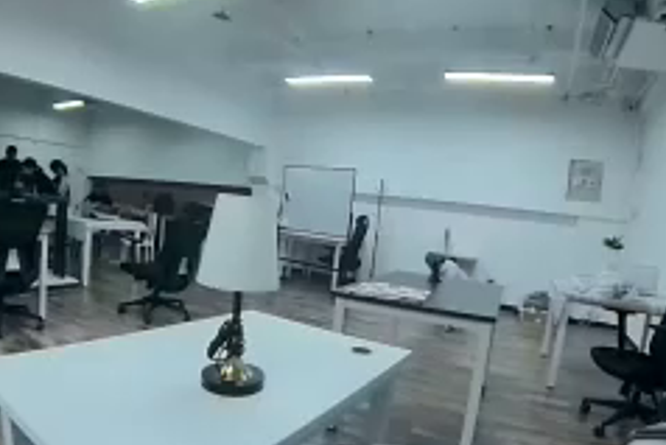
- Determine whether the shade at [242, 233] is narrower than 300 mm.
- Yes.
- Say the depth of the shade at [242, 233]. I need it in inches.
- 29.7 in.
